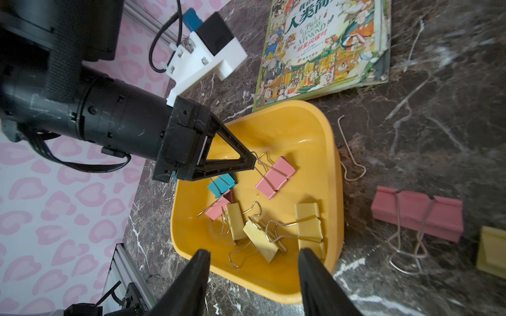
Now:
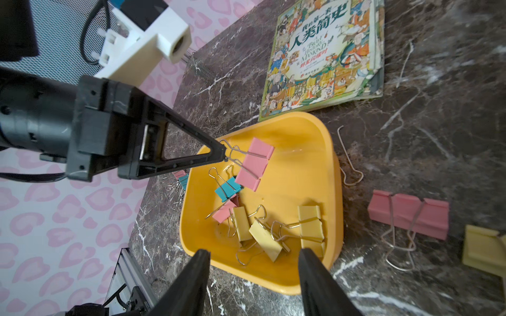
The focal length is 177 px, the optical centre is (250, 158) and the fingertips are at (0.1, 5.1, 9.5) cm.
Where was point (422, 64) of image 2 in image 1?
[433, 45]
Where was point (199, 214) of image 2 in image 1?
[192, 211]
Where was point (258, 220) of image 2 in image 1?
[252, 219]
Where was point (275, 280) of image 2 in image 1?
[270, 286]
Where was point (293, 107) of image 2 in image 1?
[289, 96]
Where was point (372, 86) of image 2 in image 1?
[376, 71]
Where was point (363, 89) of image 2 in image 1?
[366, 74]
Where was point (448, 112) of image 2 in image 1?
[463, 98]
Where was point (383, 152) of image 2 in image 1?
[388, 144]
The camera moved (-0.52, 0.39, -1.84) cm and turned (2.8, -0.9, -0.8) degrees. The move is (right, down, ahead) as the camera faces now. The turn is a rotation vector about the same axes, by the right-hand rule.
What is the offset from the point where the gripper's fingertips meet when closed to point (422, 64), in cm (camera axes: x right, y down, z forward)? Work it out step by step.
Same point in image 1: (433, 45)
Lens distortion: small
Corrected for the turn = (433, 45) rotated by (-2.8, 0.9, 0.8) degrees = (435, 58)
Shift in x = 435 − 422 = 13 px
Pixels from centre = 435 − 250 = 185 px
Depth = (focal length × move right − pixels from centre × move ahead) ÷ shift = (177 × (-0.52) − 185 × (-1.84)) ÷ 13 = (-92.04 − (-340.4)) ÷ 13 = 248.36 ÷ 13 = 19.1 cm
Right of the camera ≈ 18.5 cm
Down from the camera ≈ -9.5 cm
Offset = (right, down, depth) − fingertips = (18.5, -9.5, 19.1) − (0.1, 5.1, 9.5) = (18.4, -14.6, 9.6) cm
Is that point where the fingertips would close? no
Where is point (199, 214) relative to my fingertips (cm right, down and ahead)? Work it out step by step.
Same point in image 1: (192, 211)
Lens distortion: small
Corrected for the turn = (192, 211) rotated by (-2.8, 0.9, 0.8) degrees = (193, 219)
Shift in x = 193 − 199 = -6 px, too small to triangulate
Depth ≈ 30.9 cm
Right of the camera ≈ -8.9 cm
Down from the camera ≈ 9.0 cm
Offset = (right, down, depth) − fingertips = (-8.9, 9.0, 30.9) − (0.1, 5.1, 9.5) = (-9.0, 3.9, 21.4) cm
Is that point where the fingertips would close? no
